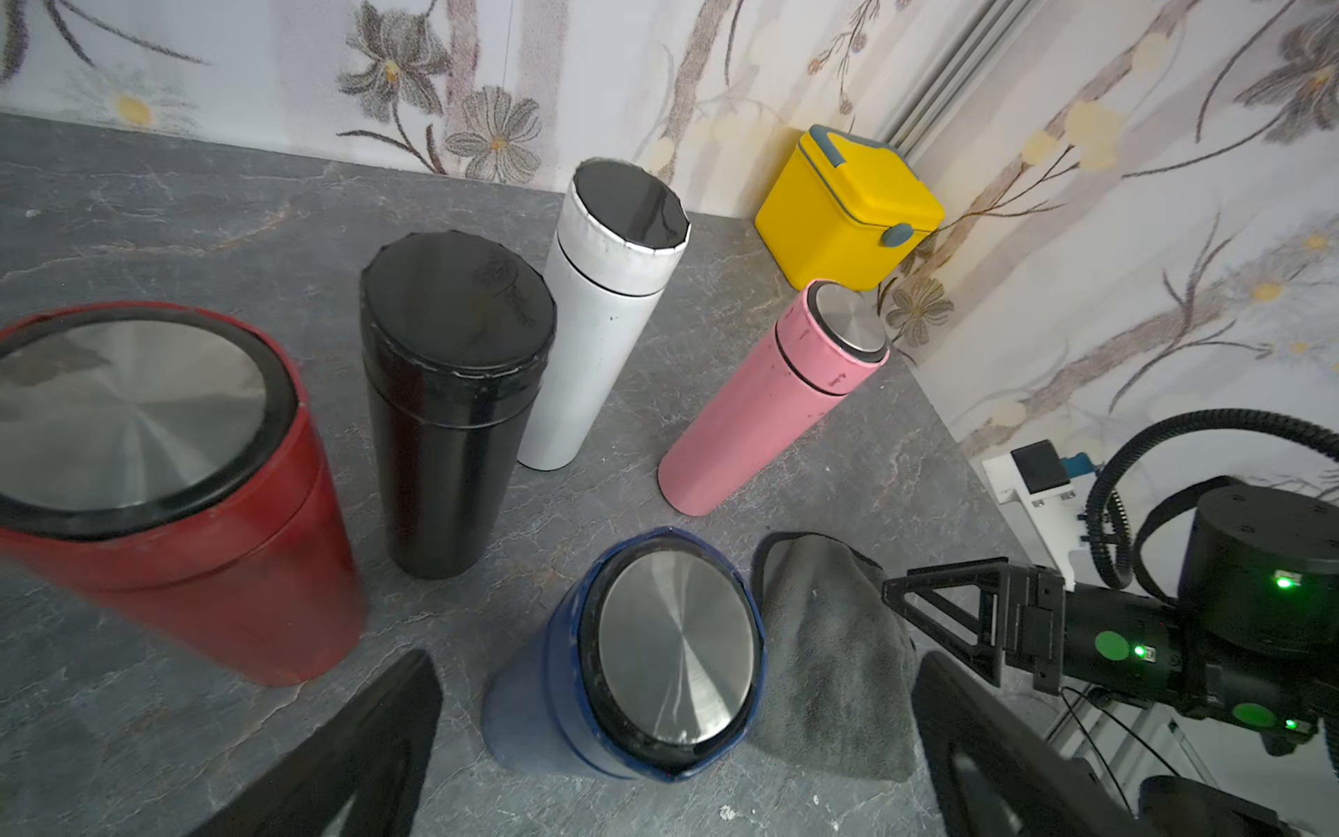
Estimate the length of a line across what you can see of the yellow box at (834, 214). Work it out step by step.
Actual size ≈ 23.9 cm
Edges: (781, 267), (897, 154)
Size in pixels = √((897 - 781)² + (267 - 154)²) = 162 px
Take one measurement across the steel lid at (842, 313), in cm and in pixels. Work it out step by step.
Actual size ≈ 5.4 cm
Edges: (811, 288), (886, 348)
Size in pixels = √((886 - 811)² + (348 - 288)²) = 96 px
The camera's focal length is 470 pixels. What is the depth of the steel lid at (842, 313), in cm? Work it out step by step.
Distance from the camera = focal length · actual size / size in pixels = 470 · 5.4 / 96 = 26.4 cm
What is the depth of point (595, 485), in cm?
39.0
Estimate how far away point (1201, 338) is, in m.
0.52
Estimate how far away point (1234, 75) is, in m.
0.48
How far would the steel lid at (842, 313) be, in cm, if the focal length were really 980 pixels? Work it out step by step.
Distance from the camera = focal length · actual size / size in pixels = 980 · 5.4 / 96 = 55.1 cm
